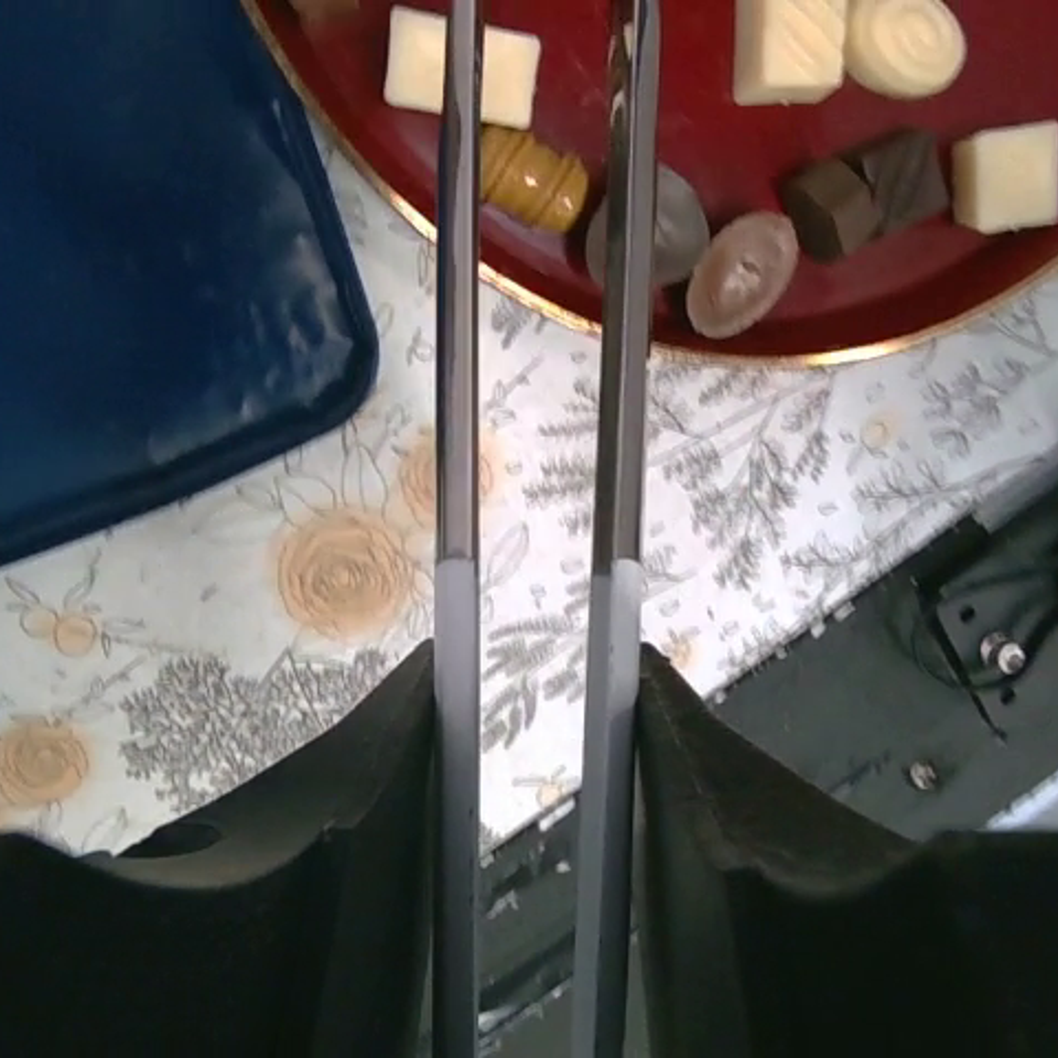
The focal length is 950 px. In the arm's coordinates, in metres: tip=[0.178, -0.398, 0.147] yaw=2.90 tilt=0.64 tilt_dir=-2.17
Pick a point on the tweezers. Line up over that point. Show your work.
Tweezers: at (616, 589)
Where the gripper would land: (426, 478)
Error right in the image ≈ 0.003 m
Error up in the image ≈ 0.020 m (measured in the arm's xy plane; from this camera angle, the point appears below the landing spot)
Image right, in the arm's axes = (cos(yaw), sin(yaw)) = (cos(2.90), sin(2.90)) = (-0.971, 0.239)
Image up, in the arm's axes = (-sin(yaw), cos(yaw)) = (-0.239, -0.971)
Move = error right · image right + error up · image up = 0.003 · (-0.971, 0.239) + 0.020 · (-0.239, -0.971) = (-0.008, -0.019) m
New position = tip + move = (0.178, -0.398) + (-0.008, -0.019) = (0.170, -0.417) m
Distance to move = √((-0.008)² + (-0.019)²) = 0.021 m
Lined up before moving (within 0.02 m)? 0.021 ≥ 0.02, so no
